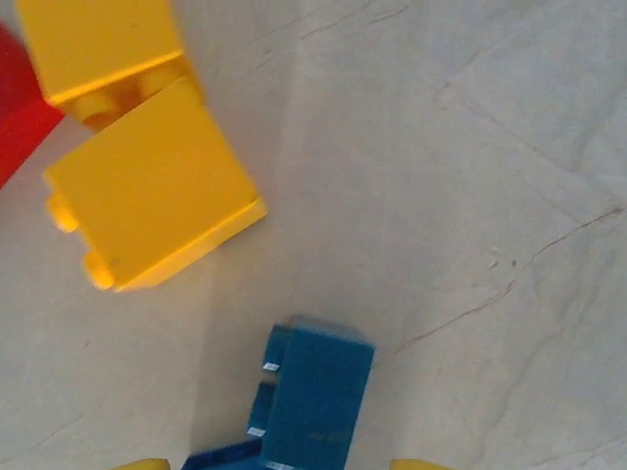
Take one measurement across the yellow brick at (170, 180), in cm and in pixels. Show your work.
Physical size ~ 3.8 cm
Edge pixels: (82, 236), (228, 144)
Size in pixels = sqrt((228 - 82)**2 + (236 - 144)**2) = 173 px
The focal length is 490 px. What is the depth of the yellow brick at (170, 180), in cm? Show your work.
Distance from the camera = focal length * physical size / size in pixels = 490 * 3.8 / 173 = 10.8 cm
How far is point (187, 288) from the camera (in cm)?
13.9
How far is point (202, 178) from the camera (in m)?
0.106
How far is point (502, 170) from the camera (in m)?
0.134
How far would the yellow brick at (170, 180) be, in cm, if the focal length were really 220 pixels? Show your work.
Distance from the camera = focal length * physical size / size in pixels = 220 * 3.8 / 173 = 4.8 cm
